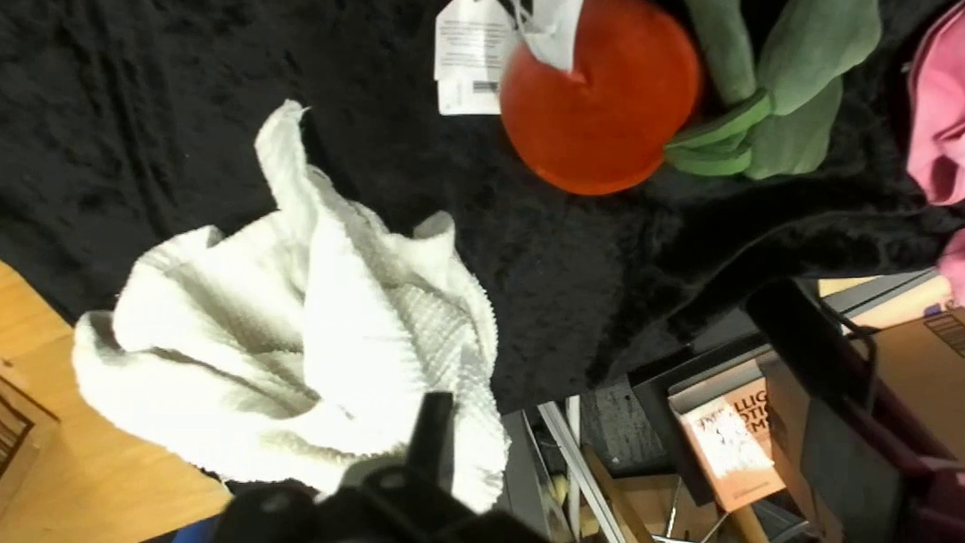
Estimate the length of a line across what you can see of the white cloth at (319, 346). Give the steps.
Actual size ≈ 18.6 cm
Endpoints: (172, 239), (502, 479)
Apparent size = √((502 − 172)² + (479 − 239)²) = 408 px
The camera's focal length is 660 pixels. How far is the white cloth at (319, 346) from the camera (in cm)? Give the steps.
Distance from the camera = focal length × actual size ÷ apparent size = 660 × 18.6 ÷ 408 = 30.1 cm
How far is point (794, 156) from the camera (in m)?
0.28
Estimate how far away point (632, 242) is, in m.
0.34
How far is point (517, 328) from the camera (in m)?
0.36
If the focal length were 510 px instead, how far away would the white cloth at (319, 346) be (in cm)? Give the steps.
Distance from the camera = focal length × actual size ÷ apparent size = 510 × 18.6 ÷ 408 = 23.2 cm
